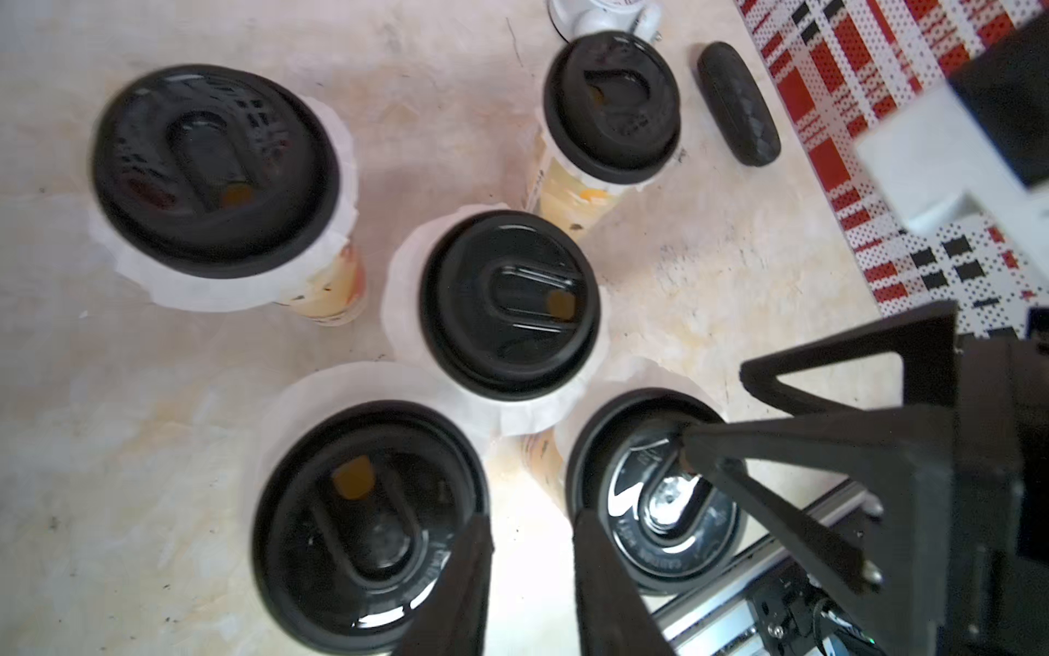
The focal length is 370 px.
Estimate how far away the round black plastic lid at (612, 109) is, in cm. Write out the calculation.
Physical span: about 8.2 cm
Edge pixels: (612, 31), (612, 182)
Span in pixels = 182 - 31 = 151 px
Depth = focal length * physical span / span in pixels = 370 * 8.2 / 151 = 20.1 cm
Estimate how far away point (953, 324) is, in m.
0.13
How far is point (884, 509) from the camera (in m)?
0.10
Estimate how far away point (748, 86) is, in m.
0.46
